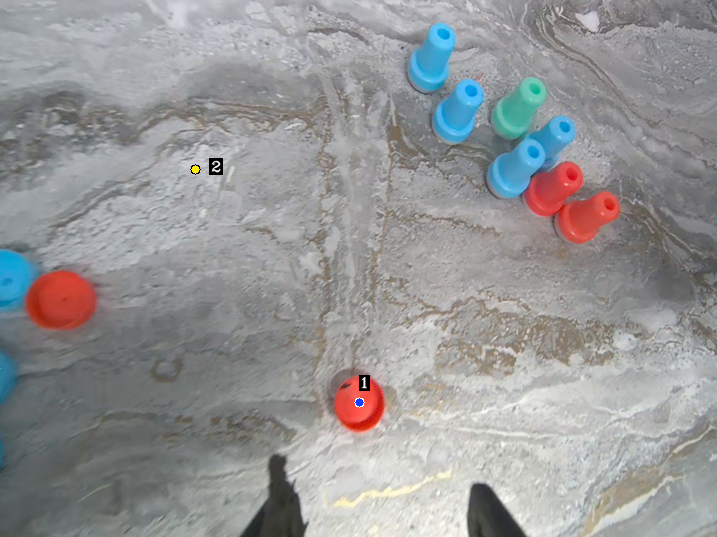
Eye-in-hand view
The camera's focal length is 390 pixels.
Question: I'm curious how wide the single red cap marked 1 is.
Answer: 1.1 inches

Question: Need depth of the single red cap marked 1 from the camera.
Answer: 8.1 inches

